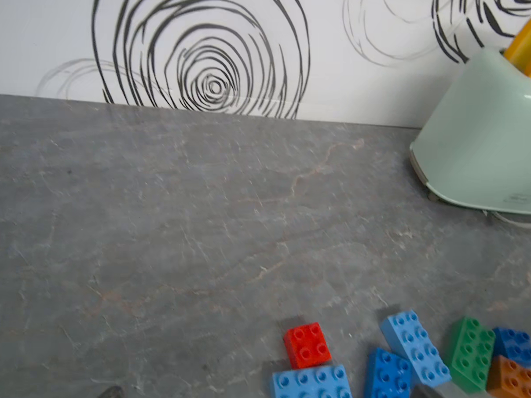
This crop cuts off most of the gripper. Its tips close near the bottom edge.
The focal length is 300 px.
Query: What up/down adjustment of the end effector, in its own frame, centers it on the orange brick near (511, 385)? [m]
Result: 0.151 m down.
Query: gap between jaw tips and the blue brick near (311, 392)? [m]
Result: 0.160 m.
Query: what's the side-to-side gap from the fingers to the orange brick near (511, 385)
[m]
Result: 0.224 m to the right.
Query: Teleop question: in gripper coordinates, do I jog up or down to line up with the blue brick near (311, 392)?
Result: Down.
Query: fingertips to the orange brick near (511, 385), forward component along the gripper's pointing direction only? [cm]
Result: 11.7 cm.
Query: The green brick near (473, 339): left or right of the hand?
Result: Right.
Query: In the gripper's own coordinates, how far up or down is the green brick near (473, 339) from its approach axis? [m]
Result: 0.132 m down.
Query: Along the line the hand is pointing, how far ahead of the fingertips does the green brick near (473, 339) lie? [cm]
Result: 15.0 cm.
